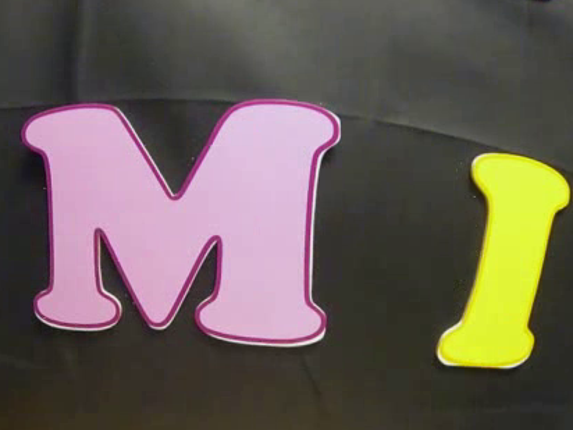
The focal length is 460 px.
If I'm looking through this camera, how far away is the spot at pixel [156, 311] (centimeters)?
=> 48.2 centimeters.
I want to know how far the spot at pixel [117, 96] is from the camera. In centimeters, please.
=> 46.8 centimeters.
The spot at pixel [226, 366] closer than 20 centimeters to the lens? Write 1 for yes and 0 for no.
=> 0
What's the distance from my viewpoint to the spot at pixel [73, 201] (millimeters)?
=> 469 millimeters.
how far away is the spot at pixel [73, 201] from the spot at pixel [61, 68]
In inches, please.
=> 7.5 inches.
